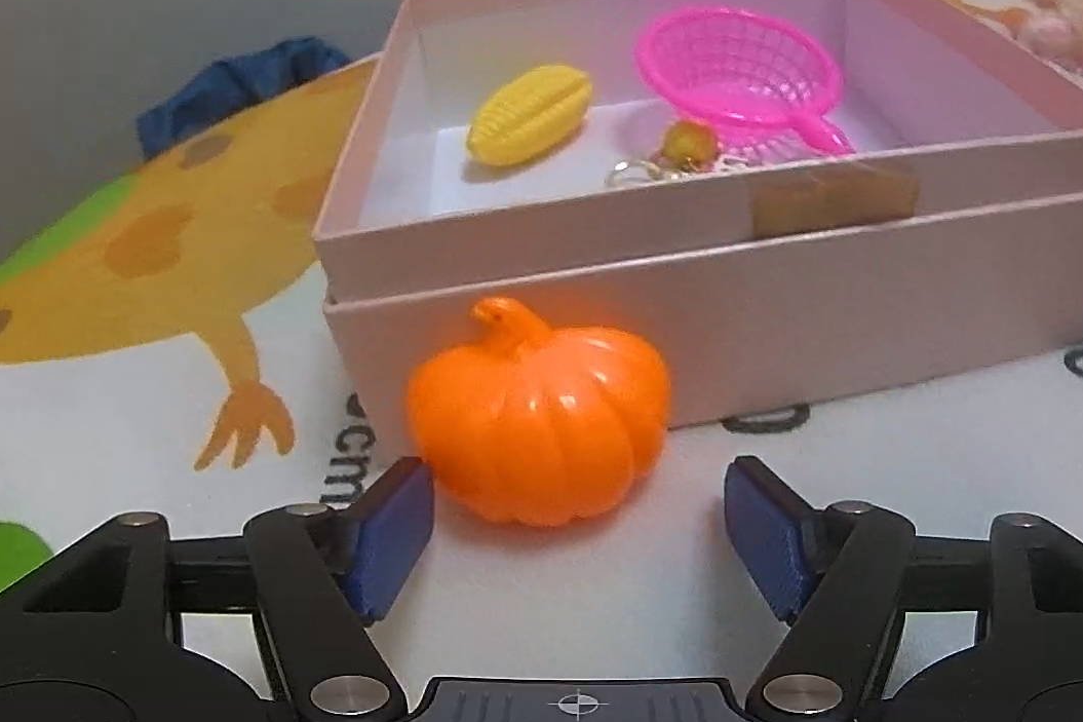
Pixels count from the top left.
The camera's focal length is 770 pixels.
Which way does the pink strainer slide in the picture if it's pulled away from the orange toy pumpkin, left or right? right
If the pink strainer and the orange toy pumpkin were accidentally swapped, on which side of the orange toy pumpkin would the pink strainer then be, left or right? left
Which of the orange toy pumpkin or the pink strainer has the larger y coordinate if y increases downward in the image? the orange toy pumpkin
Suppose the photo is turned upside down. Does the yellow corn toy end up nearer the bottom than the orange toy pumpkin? yes
